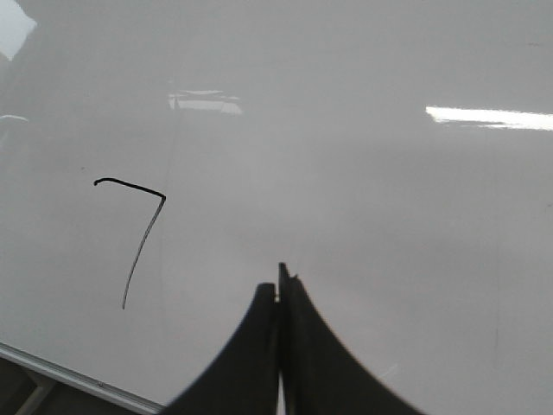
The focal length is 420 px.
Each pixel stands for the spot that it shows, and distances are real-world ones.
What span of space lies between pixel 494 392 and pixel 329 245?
0.156m

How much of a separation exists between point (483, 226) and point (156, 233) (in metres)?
0.285

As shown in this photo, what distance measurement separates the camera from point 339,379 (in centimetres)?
7.0

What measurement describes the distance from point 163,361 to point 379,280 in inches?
9.41

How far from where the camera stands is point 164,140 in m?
0.398

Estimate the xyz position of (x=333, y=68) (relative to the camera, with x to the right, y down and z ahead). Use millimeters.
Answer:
(45, -97, 322)

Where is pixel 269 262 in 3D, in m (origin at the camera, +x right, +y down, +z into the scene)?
(-0.004, 0.056, 0.368)

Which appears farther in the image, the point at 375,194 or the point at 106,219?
the point at 106,219

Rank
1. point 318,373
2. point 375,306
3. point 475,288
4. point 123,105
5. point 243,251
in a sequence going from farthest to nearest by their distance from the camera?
1. point 123,105
2. point 243,251
3. point 375,306
4. point 475,288
5. point 318,373

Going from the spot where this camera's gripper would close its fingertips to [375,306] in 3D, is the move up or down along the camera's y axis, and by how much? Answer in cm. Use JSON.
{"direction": "down", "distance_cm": 5.3}

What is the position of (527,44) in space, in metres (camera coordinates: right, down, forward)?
(0.159, -0.096, 0.268)

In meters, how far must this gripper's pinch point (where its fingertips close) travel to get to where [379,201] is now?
0.219

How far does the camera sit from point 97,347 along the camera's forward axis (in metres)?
0.464

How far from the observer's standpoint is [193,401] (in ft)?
0.212

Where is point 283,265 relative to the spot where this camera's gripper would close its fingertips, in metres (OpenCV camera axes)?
(0.005, 0.025, 0.238)

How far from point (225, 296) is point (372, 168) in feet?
0.585

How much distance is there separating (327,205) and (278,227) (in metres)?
0.048

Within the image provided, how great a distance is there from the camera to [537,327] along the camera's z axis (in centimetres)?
28.9

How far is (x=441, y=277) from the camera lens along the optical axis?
0.309 metres

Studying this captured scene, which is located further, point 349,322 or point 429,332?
point 349,322

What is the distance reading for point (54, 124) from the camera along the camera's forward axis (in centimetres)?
44.9

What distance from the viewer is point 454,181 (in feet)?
0.970

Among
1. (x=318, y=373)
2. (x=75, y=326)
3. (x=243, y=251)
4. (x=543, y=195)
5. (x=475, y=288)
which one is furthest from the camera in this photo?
(x=75, y=326)

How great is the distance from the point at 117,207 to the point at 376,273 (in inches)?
10.33

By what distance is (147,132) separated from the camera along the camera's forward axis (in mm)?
405

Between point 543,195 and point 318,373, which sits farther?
point 543,195

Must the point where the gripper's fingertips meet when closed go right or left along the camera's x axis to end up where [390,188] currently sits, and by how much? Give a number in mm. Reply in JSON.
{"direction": "right", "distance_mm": 83}
